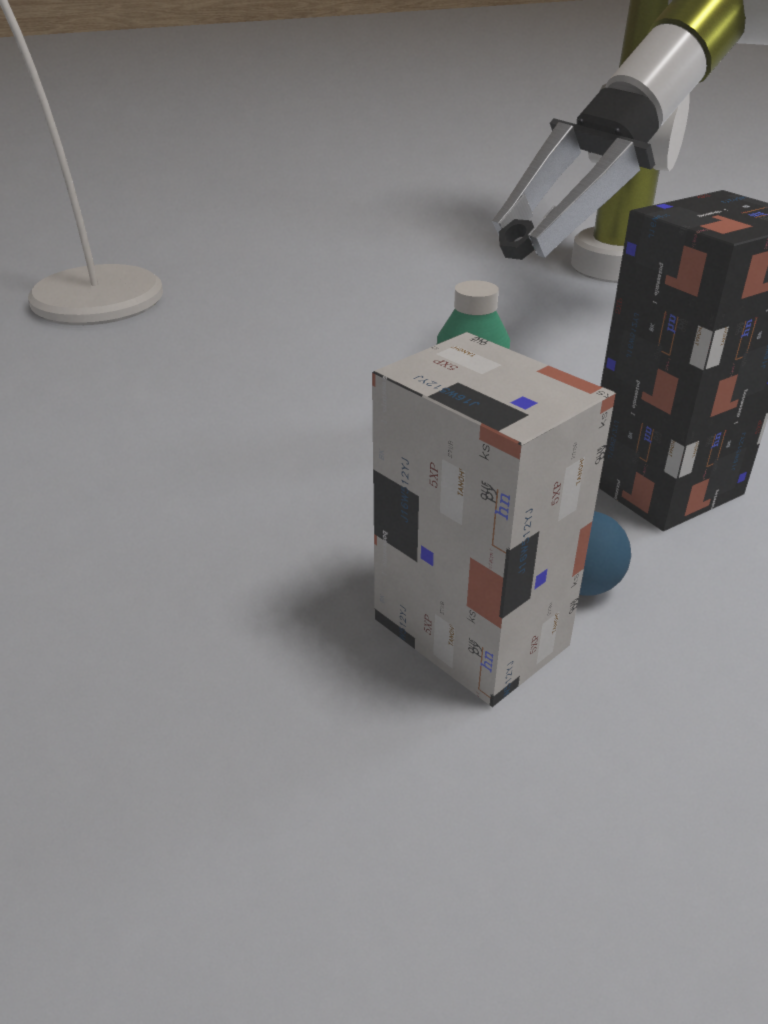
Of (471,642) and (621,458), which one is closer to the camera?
(471,642)

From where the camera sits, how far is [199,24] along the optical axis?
9.701 ft

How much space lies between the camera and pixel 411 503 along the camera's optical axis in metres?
0.405

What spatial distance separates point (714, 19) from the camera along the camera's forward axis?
0.606 m

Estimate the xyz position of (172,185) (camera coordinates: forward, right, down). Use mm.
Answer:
(1234, -315, -486)

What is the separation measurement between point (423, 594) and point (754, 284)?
0.829 feet

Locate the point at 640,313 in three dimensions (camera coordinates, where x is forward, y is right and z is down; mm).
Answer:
(502, 155, -120)

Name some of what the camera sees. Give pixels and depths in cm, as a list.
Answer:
- box (483, 507): 36.6 cm

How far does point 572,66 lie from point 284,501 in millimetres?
2032

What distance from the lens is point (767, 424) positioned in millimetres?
659

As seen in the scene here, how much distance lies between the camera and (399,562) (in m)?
0.434

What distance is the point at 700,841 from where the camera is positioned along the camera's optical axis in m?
0.365

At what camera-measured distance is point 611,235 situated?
2.951 feet

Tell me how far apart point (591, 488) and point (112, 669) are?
0.882 feet

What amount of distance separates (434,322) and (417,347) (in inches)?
2.40

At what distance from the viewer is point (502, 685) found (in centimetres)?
42.2

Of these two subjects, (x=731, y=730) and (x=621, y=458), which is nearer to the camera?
(x=731, y=730)

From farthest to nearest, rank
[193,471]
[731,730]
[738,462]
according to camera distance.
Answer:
1. [193,471]
2. [738,462]
3. [731,730]
